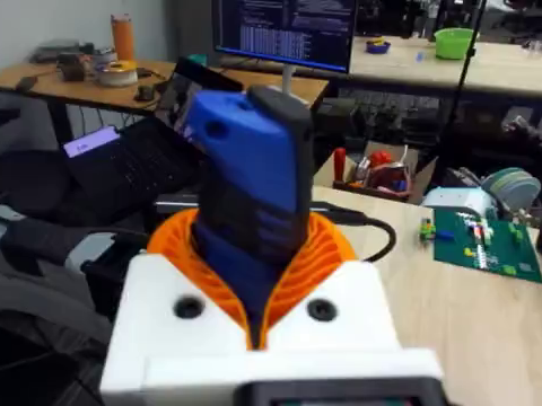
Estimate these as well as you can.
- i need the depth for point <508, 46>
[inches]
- Estimated at 105.3in.
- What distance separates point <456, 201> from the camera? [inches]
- Roughly 36.1in from the viewpoint.
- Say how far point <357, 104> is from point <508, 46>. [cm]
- About 96.8cm apart.
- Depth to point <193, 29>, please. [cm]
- 310.9cm.
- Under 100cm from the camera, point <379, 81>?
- no
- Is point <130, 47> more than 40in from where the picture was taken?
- yes
